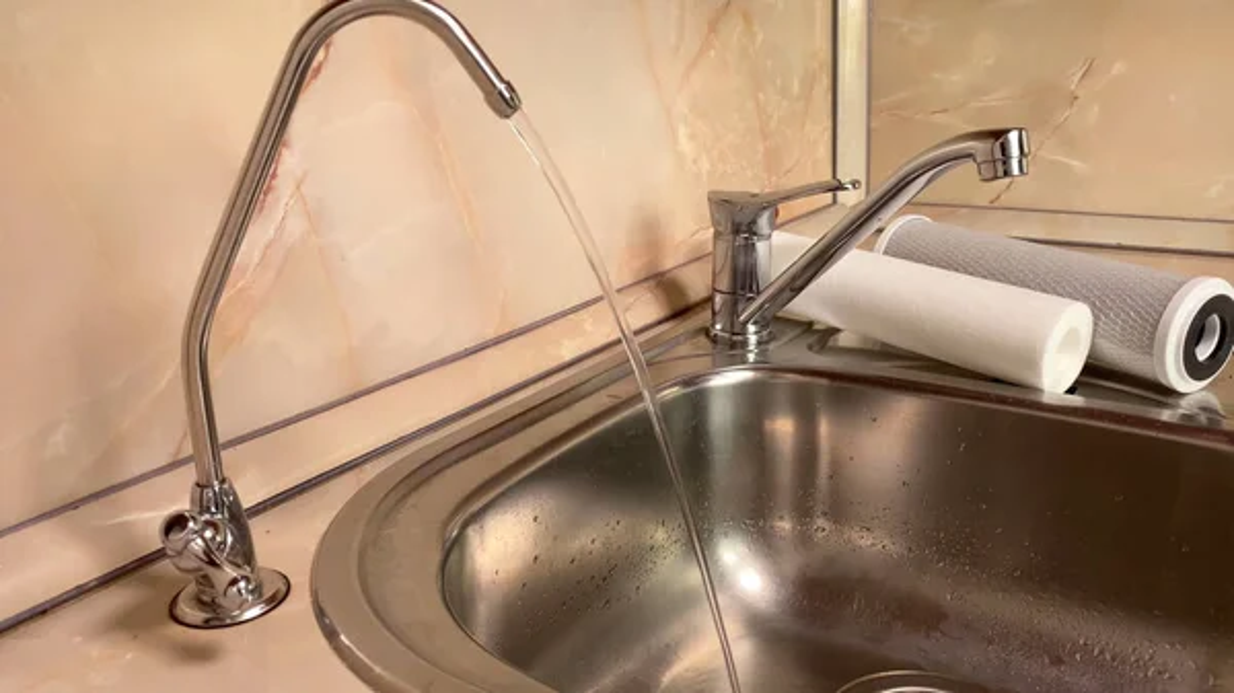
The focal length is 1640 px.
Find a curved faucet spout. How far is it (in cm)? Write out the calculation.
Pixel: (889, 202)
Edge pixels: (737, 317), (1021, 128)
Size in pixels = √((1021 - 737)² + (317 - 128)²) = 341 px
Physical size ≈ 19.0 cm
Distance from the camera = focal length × physical size / size in pixels = 1640 × 19.0 / 341 = 91.4 cm
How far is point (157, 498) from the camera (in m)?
0.789
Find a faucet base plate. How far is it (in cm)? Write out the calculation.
Pixel: (227, 617)
Edge pixels: (171, 615), (291, 589)
Size in pixels = √((291 - 171)² + (615 - 589)²) = 123 px
Physical size ≈ 5.6 cm
Distance from the camera = focal length × physical size / size in pixels = 1640 × 5.6 / 123 = 74.7 cm
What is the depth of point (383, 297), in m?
0.893
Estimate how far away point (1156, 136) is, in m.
1.207
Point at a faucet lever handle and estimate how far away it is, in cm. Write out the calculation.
Pixel: (764, 206)
Edge pixels: (712, 219), (860, 181)
Size in pixels = √((860 - 712)² + (219 - 181)²) = 153 px
Physical size ≈ 9.4 cm
Distance from the camera = focal length × physical size / size in pixels = 1640 × 9.4 / 153 = 100.8 cm
